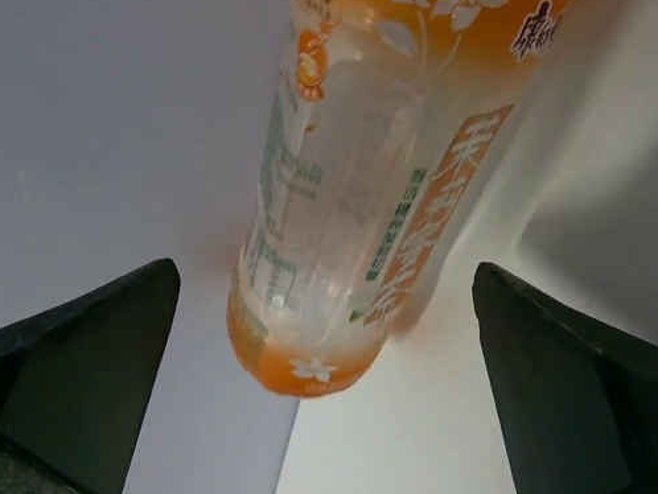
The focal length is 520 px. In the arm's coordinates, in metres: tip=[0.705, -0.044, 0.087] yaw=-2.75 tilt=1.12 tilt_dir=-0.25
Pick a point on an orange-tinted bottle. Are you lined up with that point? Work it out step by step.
Orange-tinted bottle: at (398, 134)
Going straight down, the gripper lands at: (322, 275)
Gap right in the picture ≈ 0.029 m
Gap up in the picture ≈ 0.044 m
Picture right, in the arm's axes = (cos(yaw), sin(yaw)) = (cos(-2.75), sin(-2.75)) = (-0.924, -0.382)
Picture up, in the arm's axes = (-sin(yaw), cos(yaw)) = (0.382, -0.924)
Move = gap right · picture right + gap up · picture up = 0.029 · (-0.924, -0.382) + 0.044 · (0.382, -0.924) = (-0.010, -0.052) m
New position = tip + move = (0.705, -0.044) + (-0.010, -0.052) = (0.695, -0.096) m
Distance to move = √((-0.010)² + (-0.052)²) = 0.053 m
Lined up (within 0.02 m)? 0.053 ≥ 0.02, so no
